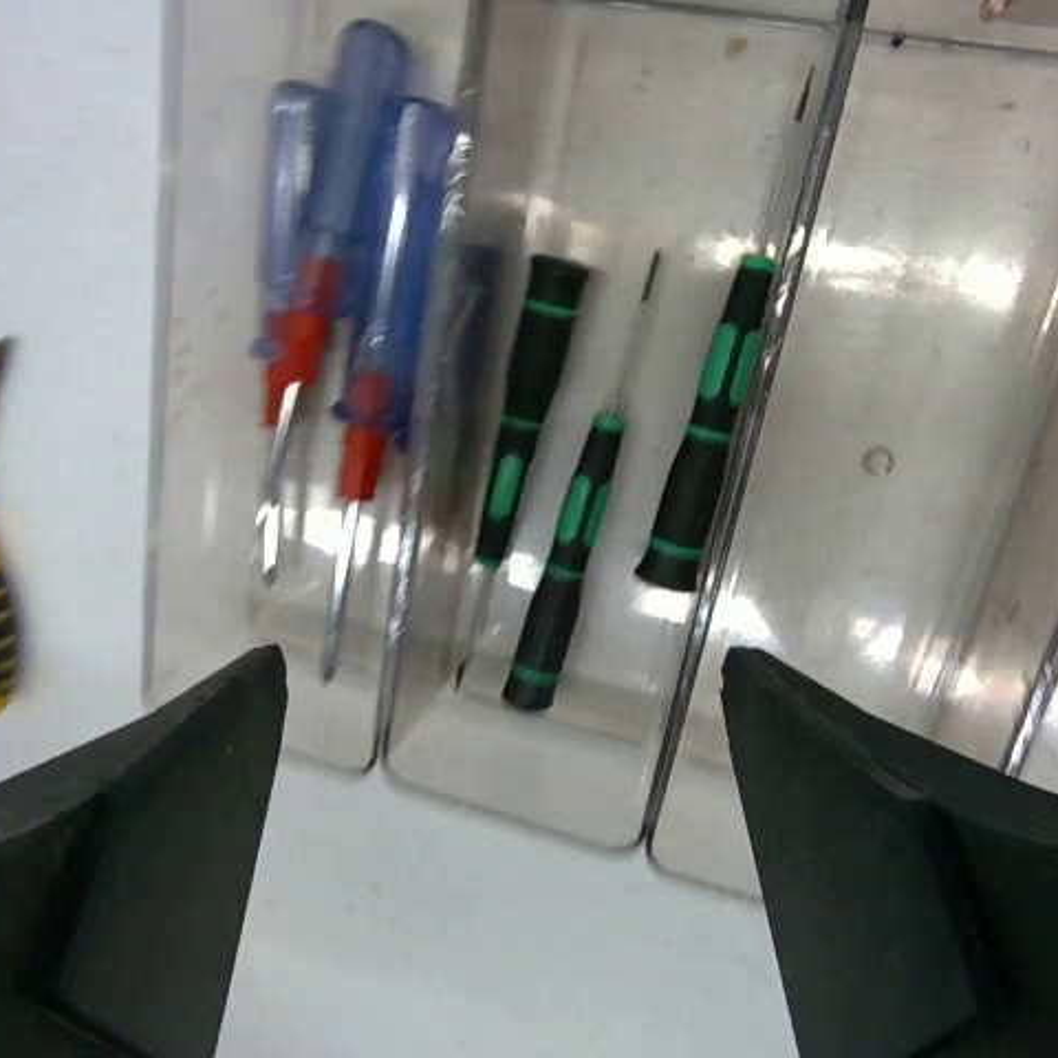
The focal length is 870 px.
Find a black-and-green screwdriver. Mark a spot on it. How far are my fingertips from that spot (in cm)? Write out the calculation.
Where the fingertips would meet: pixel (499, 671), depth ≈ 14.9 cm
Black-and-green screwdriver: pixel (556, 285), depth ≈ 26.8 cm
Forward = object depth - fingertip depth = 26.8 - 14.9 = 11.9 cm
Right of the fingertips ≈ 1.6 cm
Down from the fingertips ≈ -10.0 cm
Total distance = sqrt(forward^2 + right^2 + down^2) = sqrt(11.9^2 + 1.6^2 + (-10.0)^2) = 15.6 cm
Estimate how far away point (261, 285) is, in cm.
31.0
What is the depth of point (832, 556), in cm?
27.7
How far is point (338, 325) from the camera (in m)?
0.296
